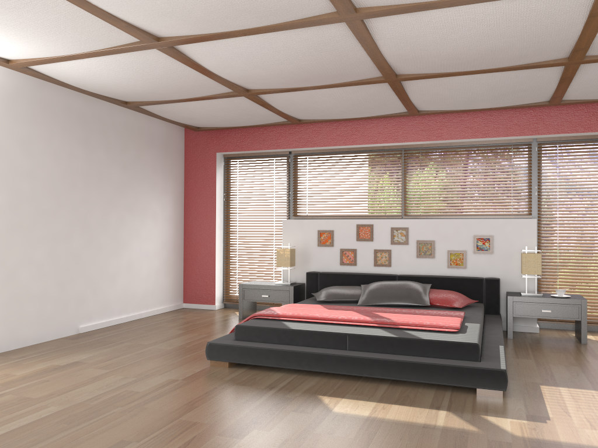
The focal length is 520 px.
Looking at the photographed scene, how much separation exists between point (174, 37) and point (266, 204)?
352cm

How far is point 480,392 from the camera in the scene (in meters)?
3.36

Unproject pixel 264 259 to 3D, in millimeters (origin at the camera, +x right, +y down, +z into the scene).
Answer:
(-461, 476, 6870)

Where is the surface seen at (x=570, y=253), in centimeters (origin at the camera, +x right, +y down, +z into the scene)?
(293, 32, 559)

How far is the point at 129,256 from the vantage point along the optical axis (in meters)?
6.03

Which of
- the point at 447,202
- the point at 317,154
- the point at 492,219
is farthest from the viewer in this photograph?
the point at 317,154

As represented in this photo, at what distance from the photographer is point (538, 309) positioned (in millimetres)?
5050

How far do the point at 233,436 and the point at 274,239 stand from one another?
431 centimetres

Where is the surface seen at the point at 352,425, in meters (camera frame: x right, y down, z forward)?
(0.29, 1.10, 2.83)

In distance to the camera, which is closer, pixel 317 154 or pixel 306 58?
pixel 306 58

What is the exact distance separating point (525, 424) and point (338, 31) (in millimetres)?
2630

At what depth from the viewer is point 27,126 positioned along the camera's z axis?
471cm

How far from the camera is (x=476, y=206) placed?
5.93 metres

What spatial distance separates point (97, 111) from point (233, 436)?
410cm

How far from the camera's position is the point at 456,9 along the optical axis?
3.03m

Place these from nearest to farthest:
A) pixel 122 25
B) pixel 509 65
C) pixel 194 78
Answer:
pixel 122 25
pixel 509 65
pixel 194 78

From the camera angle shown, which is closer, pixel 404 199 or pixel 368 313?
pixel 368 313

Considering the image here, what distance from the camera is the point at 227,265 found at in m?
7.04

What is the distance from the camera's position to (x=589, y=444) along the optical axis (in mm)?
2589

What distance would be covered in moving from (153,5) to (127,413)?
2338mm

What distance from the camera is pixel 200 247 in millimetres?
6999

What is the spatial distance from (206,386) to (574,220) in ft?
14.1

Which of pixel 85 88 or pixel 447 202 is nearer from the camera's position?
pixel 85 88
